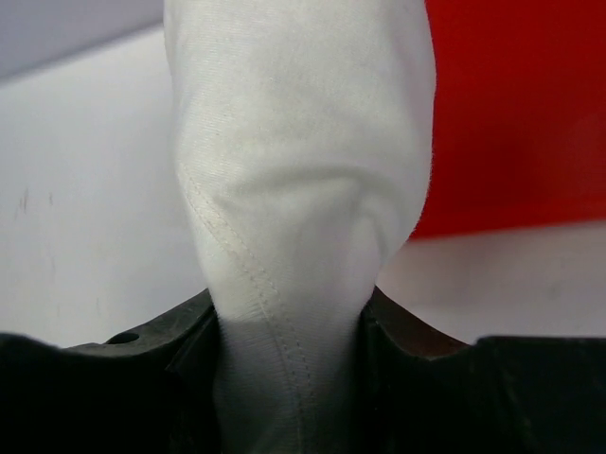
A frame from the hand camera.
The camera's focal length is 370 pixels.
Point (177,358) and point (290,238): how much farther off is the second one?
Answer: 23 millimeters
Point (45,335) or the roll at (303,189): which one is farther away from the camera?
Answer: Point (45,335)
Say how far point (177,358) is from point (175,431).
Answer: 16 millimeters
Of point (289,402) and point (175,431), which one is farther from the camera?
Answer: Point (289,402)
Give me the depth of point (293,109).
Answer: 87 millimeters
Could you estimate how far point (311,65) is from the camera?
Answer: 88 millimeters
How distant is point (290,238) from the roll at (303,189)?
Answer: 12 millimeters
